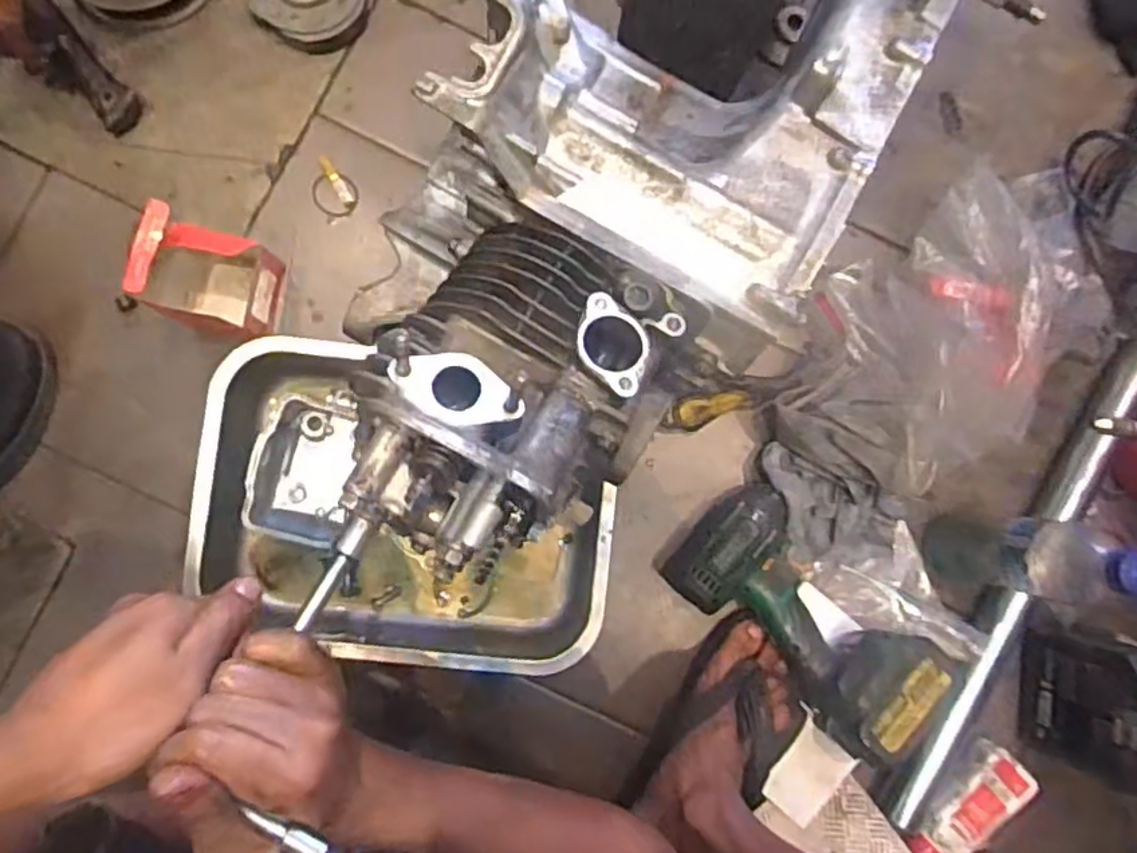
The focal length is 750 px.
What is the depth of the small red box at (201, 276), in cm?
62.5
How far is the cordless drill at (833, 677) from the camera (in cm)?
67.9
